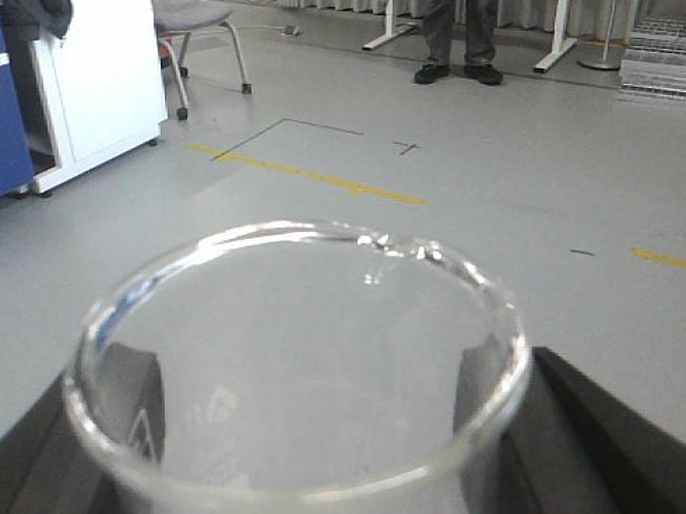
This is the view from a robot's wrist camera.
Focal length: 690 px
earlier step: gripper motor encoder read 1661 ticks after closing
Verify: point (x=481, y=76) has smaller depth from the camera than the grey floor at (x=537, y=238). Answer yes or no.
no
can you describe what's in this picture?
a clear, round-rimmed object is up close between dark gripper fingers, with a grey floor marked with yellow and black tape, a chair, a white cabinet and a person's legs in the background.
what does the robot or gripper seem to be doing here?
holding a clear round object
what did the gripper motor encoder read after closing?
it read 1661 ticks.
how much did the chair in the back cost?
i can't tell the chair's price from a photo.
